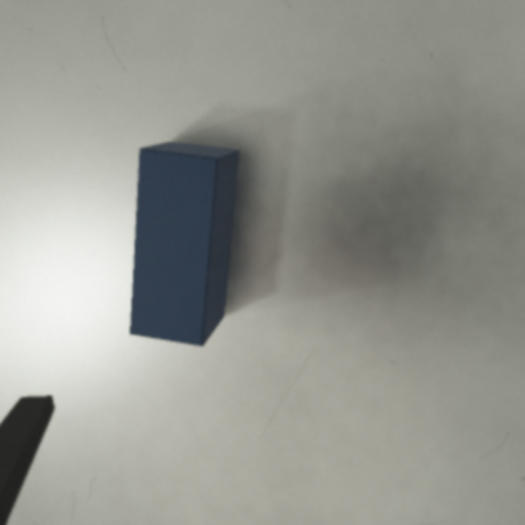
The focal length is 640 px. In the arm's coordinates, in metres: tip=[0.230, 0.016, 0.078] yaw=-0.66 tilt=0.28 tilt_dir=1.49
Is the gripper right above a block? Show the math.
Block: pixel (182, 241)
Where the gripper would land: (323, 289)
Error right in the picture ≈ -0.036 m
Error up in the picture ≈ 0.022 m
Picture right, in the arm's axes = (cos(yaw), sin(yaw)) = (cos(-0.66), sin(-0.66)) = (0.790, -0.613)
Picture up, in the arm's axes = (-sin(yaw), cos(yaw)) = (0.613, 0.790)
Move = error right · picture right + error up · picture up = -0.036 · (0.790, -0.613) + 0.022 · (0.613, 0.790) = (-0.015, 0.039) m
Target = tip + move = (0.230, 0.016) + (-0.015, 0.039) = (0.215, 0.055) m
Length of the move = √((-0.015)² + 0.039²) = 0.042 m
Lined up (within 0.02 m)? 0.042 ≥ 0.02, so no
